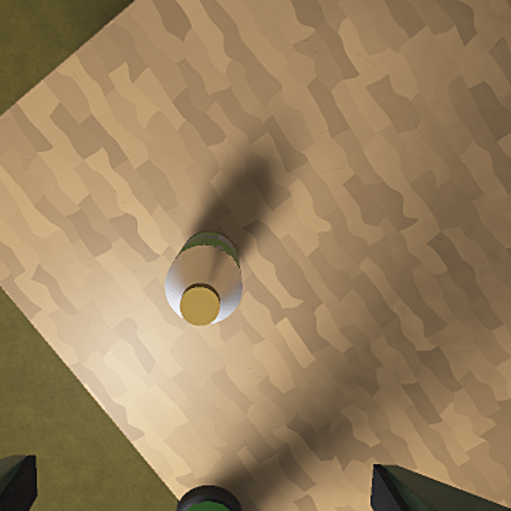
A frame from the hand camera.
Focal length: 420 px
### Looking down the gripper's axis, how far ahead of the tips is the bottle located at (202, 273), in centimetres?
Around 21.8 cm

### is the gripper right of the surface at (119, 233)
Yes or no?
Yes

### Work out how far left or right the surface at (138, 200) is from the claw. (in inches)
3.3 in left

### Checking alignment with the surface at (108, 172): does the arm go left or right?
Left

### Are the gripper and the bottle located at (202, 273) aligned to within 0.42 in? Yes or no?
No

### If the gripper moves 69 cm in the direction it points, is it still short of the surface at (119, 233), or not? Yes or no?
No

